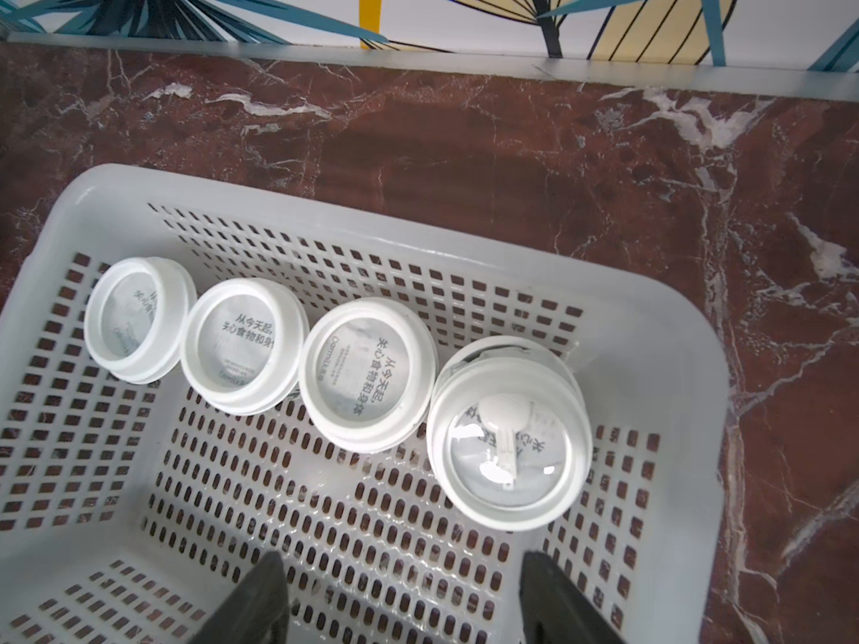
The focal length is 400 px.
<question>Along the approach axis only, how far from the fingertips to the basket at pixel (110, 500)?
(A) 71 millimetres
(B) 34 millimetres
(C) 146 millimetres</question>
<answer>(C) 146 millimetres</answer>
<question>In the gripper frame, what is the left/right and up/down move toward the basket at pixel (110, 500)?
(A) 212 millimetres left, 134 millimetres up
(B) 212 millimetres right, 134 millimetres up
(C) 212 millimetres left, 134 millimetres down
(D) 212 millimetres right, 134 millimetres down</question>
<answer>(C) 212 millimetres left, 134 millimetres down</answer>
